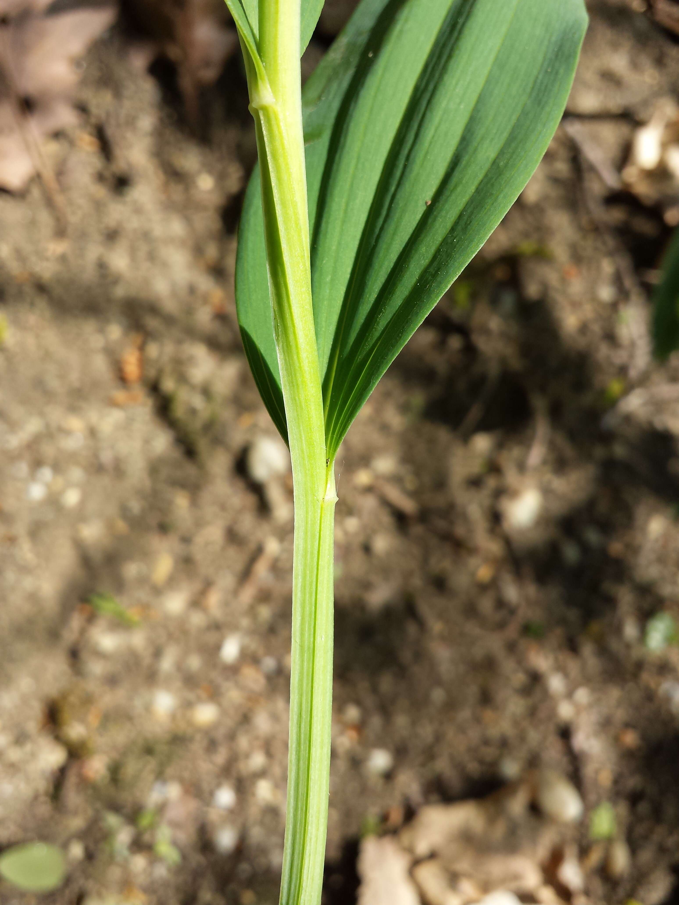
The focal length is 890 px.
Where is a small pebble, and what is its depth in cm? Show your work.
Location: (559, 797)
Endpoints: (540, 771), (577, 821)
Size in the image = sqrt((577 - 540)**2 + (821 - 771)**2) = 62 px
Real size ~ 1.0 cm
Depth = focal length * real size / size in the image = 890 * 1.0 / 62 = 14.4 cm
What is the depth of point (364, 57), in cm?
9.0
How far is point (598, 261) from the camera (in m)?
0.18
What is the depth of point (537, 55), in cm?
8.3
